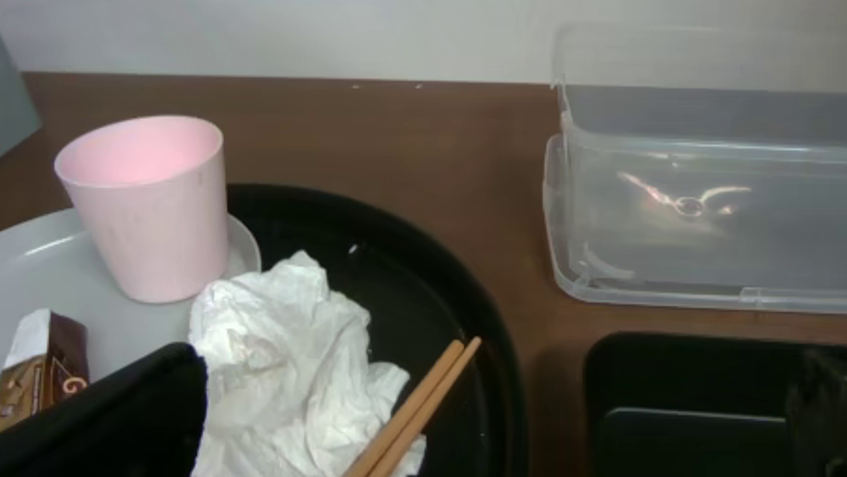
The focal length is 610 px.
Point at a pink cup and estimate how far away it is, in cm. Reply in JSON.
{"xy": [156, 158], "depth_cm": 34.3}
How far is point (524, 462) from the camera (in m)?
0.242
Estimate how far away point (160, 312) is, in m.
0.328
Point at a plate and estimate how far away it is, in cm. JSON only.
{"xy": [32, 269], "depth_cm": 35.2}
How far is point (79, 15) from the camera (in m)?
0.612
